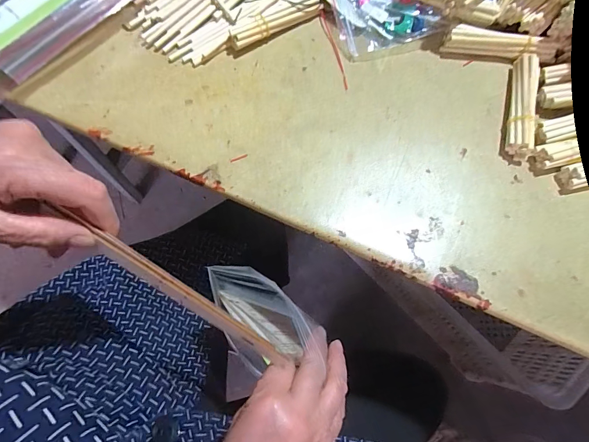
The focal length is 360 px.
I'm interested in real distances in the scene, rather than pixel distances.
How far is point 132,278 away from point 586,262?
1.509 feet

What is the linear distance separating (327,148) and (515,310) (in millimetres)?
192

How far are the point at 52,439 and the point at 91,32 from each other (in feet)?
1.135

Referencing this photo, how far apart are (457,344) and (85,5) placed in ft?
2.864

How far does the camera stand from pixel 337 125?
1.060 ft

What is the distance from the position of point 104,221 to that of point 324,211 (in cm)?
15.9

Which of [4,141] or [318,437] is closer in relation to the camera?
[4,141]

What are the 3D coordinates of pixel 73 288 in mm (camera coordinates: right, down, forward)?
(-273, 83, 442)

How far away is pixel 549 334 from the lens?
25.7 cm

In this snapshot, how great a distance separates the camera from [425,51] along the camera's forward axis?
355 mm

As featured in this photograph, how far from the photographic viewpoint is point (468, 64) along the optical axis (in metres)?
0.348

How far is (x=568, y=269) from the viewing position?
0.273 metres

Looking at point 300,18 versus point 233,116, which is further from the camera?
point 300,18

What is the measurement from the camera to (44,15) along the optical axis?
315mm

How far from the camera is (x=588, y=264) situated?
0.904 ft

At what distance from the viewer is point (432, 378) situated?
20.17 inches

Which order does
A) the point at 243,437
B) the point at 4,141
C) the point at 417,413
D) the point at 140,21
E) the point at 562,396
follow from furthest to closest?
the point at 562,396, the point at 417,413, the point at 140,21, the point at 243,437, the point at 4,141

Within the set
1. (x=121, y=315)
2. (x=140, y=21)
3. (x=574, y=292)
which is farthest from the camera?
(x=121, y=315)

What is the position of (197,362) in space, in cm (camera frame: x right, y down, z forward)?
(-10.9, 15.9, 40.1)

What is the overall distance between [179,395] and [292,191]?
22.9cm

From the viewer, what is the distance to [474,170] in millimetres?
306

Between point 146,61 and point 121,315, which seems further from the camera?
point 121,315

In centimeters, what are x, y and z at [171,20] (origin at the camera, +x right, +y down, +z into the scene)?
(-12.3, -20.0, 35.8)
